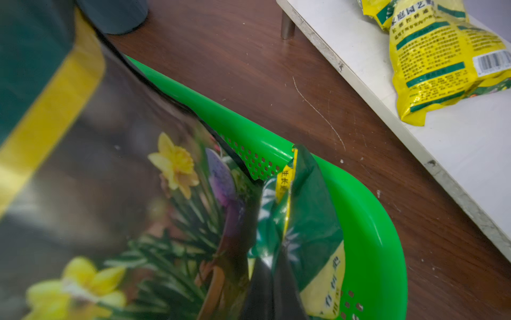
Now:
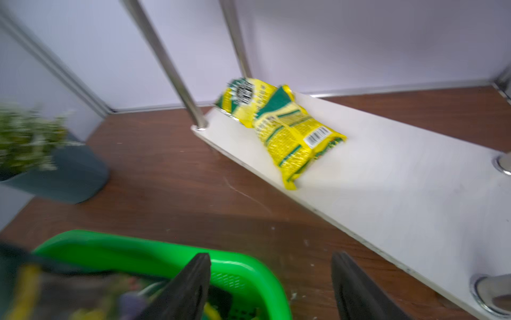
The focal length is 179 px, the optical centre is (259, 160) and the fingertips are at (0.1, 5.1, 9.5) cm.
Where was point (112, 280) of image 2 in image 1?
[195, 123]
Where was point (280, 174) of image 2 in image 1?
[396, 98]
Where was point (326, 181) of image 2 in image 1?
[472, 132]
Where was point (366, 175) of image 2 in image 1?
out of view
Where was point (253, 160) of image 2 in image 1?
[358, 65]
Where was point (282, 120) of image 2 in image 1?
[445, 15]
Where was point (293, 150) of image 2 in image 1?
[447, 67]
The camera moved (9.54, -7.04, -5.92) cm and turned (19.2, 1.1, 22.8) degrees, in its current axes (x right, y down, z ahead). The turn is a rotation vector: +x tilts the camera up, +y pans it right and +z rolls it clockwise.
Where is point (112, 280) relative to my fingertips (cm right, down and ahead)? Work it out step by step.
Same point in image 1: (195, 123)
Lens distortion: small
Without the rotation = (195, 123) rotated by (-19.2, -1.1, -22.8) degrees = (193, 211)
Shift in x = 193 − 112 = 81 px
Pixels from centre = 193 − 259 = -66 px
Depth = (focal length × move right − pixels from centre × move ahead) ÷ shift = (179 × 9.54 − (-66) × (-5.92)) ÷ 81 = (1707.66 − 390.72) ÷ 81 = 1316.94 ÷ 81 = 16.3 cm
Right of the camera ≈ -13.4 cm
Down from the camera ≈ 10.1 cm
From the fingertips = (right, down, depth) − fingertips = (-13.4, 10.1, 16.3) − (0.1, 5.1, 9.5) = (-13.5, 5.0, 6.8) cm
Would closing now pinch that exact spot? no
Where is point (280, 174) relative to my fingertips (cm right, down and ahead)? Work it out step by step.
Same point in image 1: (396, 98)
Lens distortion: small
Without the rotation = (396, 98) rotated by (-19.2, -1.1, -22.8) degrees = (358, 118)
Shift in x = 358 − 280 = 78 px
Pixels from centre = 358 − 259 = 99 px
Depth = (focal length × move right − pixels from centre × move ahead) ÷ shift = (179 × 9.54 − 99 × (-5.92)) ÷ 78 = (1707.66 − (-586.08)) ÷ 78 = 2293.74 ÷ 78 = 29.4 cm
Right of the camera ≈ 3.4 cm
Down from the camera ≈ 2.1 cm
From the fingertips = (right, down, depth) − fingertips = (3.4, 2.1, 29.4) − (0.1, 5.1, 9.5) = (3.3, -3.0, 19.9) cm
Would closing now pinch that exact spot? no
